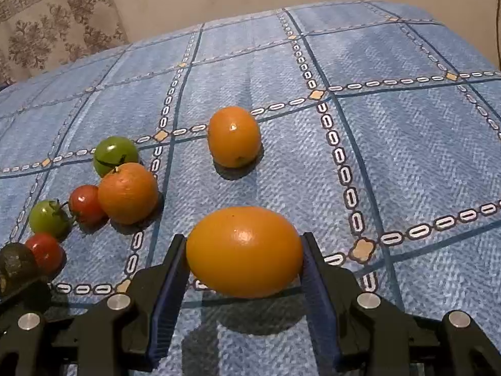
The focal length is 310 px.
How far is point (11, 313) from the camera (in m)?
0.096
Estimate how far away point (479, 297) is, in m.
0.099
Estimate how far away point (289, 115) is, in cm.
22.3
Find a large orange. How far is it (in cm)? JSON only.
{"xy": [245, 251], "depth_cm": 10.0}
